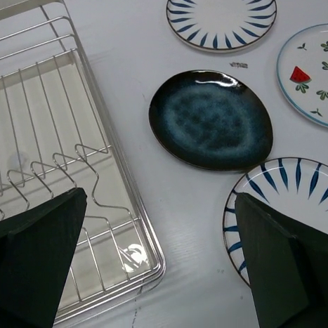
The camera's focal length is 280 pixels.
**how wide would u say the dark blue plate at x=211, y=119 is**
18.5 centimetres, roughly.

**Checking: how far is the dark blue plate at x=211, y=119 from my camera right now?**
Close to 43.7 centimetres.

